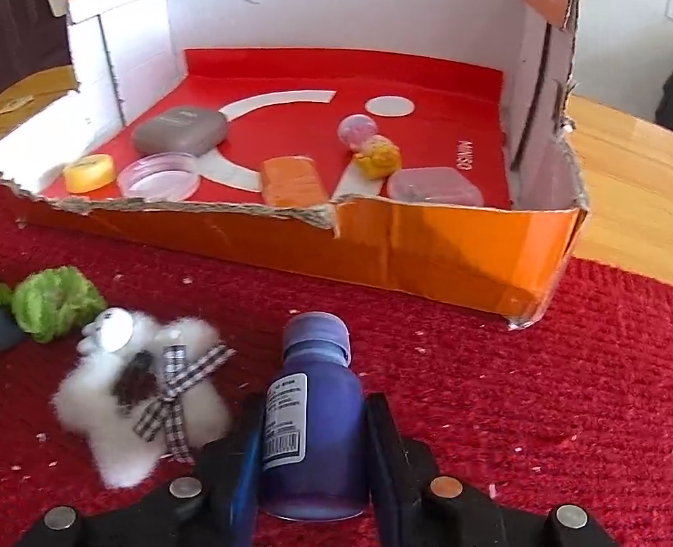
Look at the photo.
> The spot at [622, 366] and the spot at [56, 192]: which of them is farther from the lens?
The spot at [56, 192]
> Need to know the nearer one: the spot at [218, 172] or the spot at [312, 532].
The spot at [312, 532]
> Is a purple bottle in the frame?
Yes
